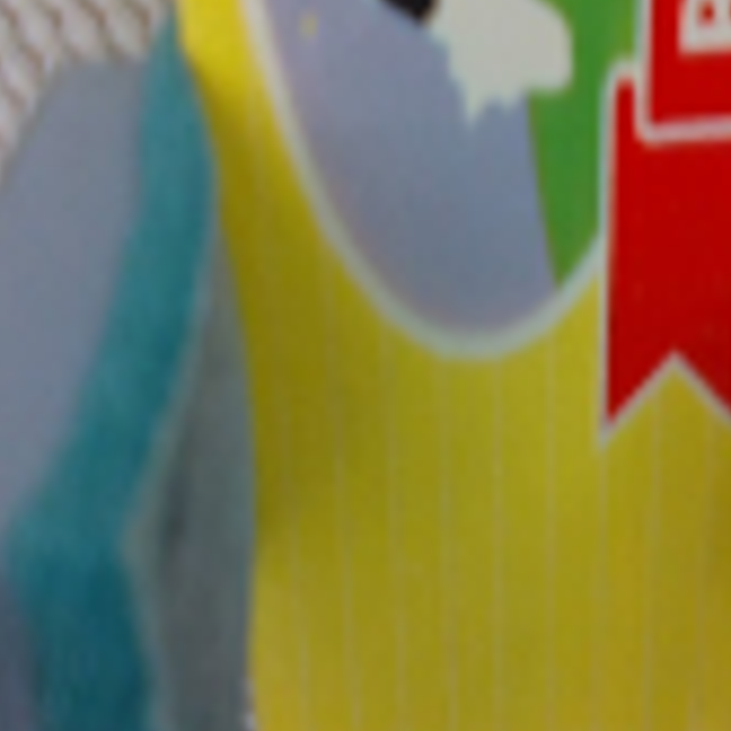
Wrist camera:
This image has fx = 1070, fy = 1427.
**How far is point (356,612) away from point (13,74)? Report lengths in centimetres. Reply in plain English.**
The vector from point (356,612) to point (13,74) has a length of 4.0 centimetres.

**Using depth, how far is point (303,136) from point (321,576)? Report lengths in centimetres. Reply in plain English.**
Measured point to point, point (303,136) and point (321,576) are 1.9 centimetres apart.

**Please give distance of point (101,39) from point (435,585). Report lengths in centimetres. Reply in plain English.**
The actual distance between point (101,39) and point (435,585) is close to 3.9 centimetres.

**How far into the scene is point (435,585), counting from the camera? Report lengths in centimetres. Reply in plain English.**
Seen from the camera, point (435,585) lies at a depth of 6.0 centimetres.

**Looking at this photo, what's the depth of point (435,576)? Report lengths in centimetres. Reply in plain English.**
The range from the camera to point (435,576) is 6.0 centimetres.

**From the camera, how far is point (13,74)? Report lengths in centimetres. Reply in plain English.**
The depth of point (13,74) is 7.9 centimetres.

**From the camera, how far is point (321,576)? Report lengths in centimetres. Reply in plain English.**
The camera is separated from point (321,576) by 6.0 centimetres.

